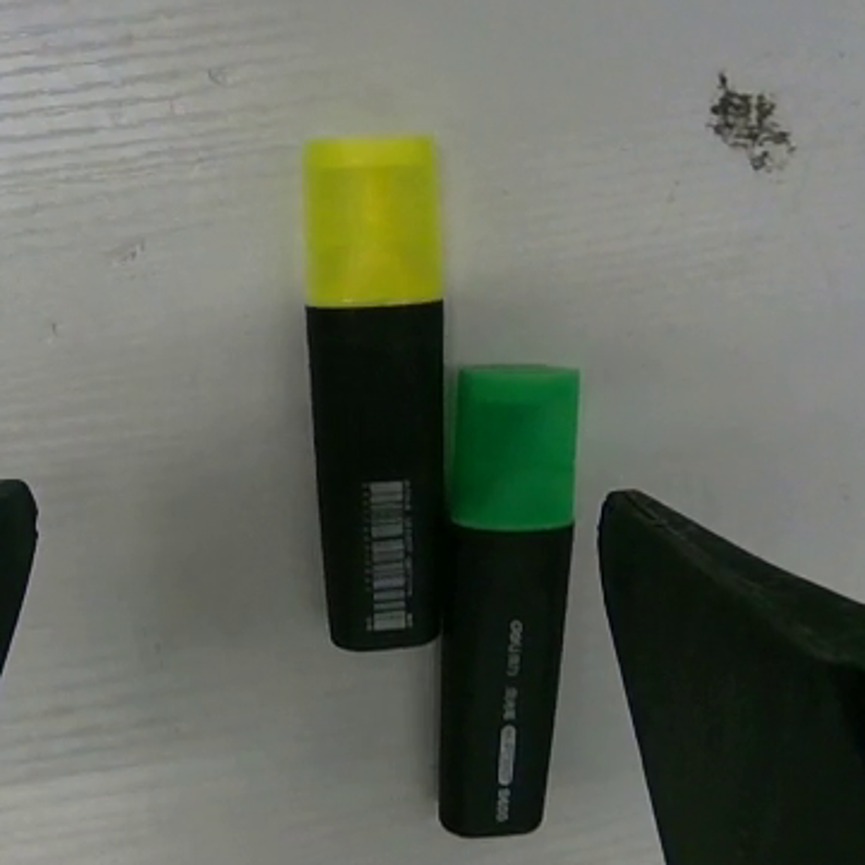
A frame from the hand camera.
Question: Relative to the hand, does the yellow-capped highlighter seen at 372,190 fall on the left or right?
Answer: right

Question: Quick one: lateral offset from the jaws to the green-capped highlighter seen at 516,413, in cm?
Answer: right by 3.9 cm

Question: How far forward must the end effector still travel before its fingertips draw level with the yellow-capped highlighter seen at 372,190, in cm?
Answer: 6.1 cm

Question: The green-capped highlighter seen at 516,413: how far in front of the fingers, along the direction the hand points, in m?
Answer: 0.035 m

